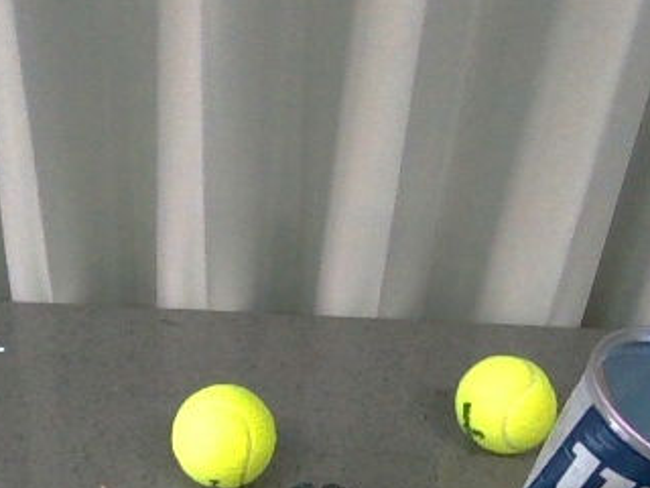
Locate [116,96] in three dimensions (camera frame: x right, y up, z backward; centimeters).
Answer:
(-17.1, 12.0, -66.8)

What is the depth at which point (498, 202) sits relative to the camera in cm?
74.2

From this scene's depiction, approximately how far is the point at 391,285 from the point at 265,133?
0.178 meters

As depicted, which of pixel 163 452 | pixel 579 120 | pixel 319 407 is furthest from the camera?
pixel 579 120

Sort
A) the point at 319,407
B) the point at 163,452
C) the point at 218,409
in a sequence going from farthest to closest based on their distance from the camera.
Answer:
the point at 319,407, the point at 163,452, the point at 218,409

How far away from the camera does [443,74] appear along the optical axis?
0.671m

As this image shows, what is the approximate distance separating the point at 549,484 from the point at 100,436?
351mm

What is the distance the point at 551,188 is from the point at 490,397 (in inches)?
9.14

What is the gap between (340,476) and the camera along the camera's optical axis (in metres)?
0.539

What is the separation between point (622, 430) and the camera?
0.273 m

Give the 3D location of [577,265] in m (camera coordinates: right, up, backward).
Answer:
(0.222, -0.021, -0.751)

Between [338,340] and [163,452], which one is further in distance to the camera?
[338,340]

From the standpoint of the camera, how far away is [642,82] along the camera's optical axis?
687mm

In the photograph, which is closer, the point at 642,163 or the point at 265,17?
the point at 265,17

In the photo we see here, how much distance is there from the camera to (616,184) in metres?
0.727

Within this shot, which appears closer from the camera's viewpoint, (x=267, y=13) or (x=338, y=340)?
(x=267, y=13)

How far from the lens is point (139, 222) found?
0.713 m

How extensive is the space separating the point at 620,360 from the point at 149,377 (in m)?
0.404

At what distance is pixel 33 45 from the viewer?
61.9cm

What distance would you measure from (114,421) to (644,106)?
49.8 cm

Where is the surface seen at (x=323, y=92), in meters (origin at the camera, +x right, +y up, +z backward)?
(-0.003, 0.120, -0.680)

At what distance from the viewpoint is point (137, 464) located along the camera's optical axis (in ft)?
1.720

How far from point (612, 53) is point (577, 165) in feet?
0.295
